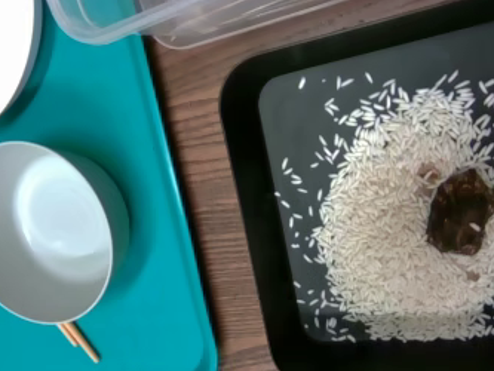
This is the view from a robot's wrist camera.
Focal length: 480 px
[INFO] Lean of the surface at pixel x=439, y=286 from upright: 79°
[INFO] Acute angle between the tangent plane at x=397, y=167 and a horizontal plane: 10°
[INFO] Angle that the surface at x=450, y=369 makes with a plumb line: 11°
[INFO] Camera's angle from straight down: 19°
